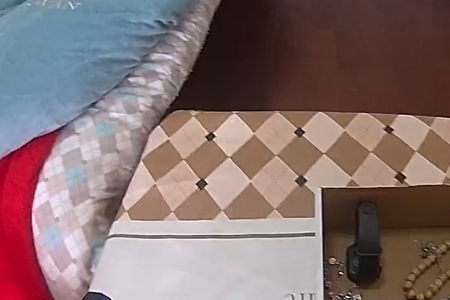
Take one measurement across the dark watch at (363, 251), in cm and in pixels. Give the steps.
Real span ≈ 8.3 cm
Edges: (363, 201), (363, 285)
Span in pixels = 285 - 201 = 84 px
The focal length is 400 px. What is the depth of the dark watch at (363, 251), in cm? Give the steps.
Depth = focal length × real span / span in pixels = 400 × 8.3 / 84 = 39.5 cm
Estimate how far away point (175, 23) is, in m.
0.694
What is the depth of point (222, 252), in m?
0.425
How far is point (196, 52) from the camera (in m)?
0.791
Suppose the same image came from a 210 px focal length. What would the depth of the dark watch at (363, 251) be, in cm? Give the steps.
Depth = focal length × real span / span in pixels = 210 × 8.3 / 84 = 20.8 cm
